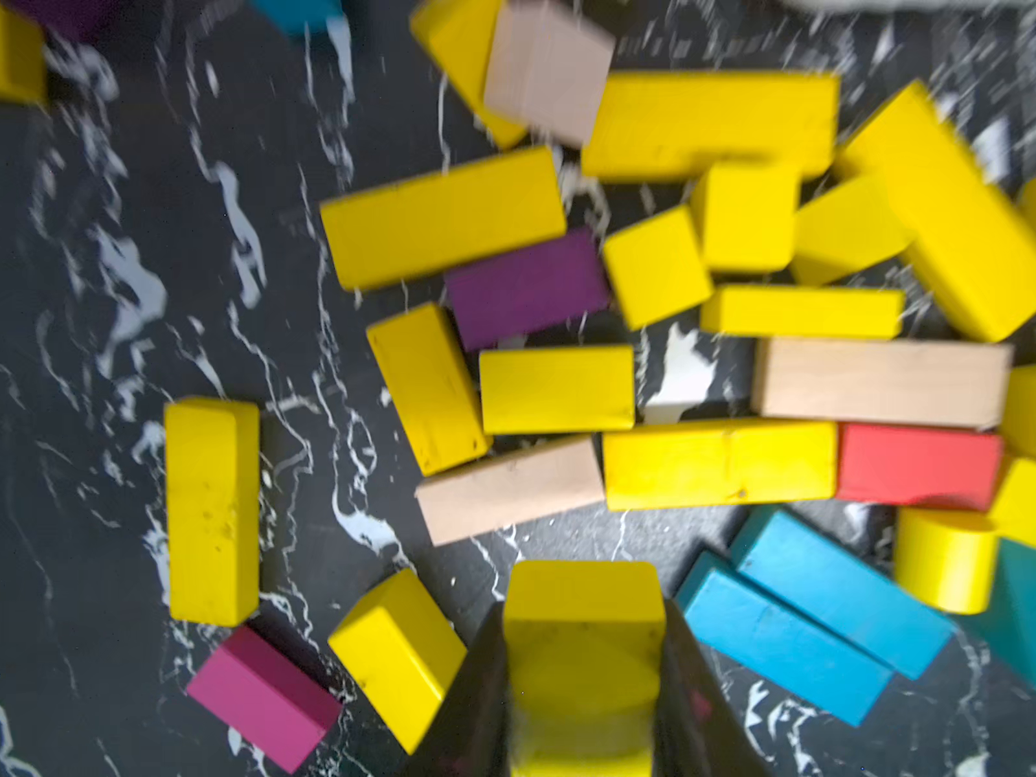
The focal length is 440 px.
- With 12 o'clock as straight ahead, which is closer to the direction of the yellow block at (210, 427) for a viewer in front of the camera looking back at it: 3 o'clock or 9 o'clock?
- 3 o'clock
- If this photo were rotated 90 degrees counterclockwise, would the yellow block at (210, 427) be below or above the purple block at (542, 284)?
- Below
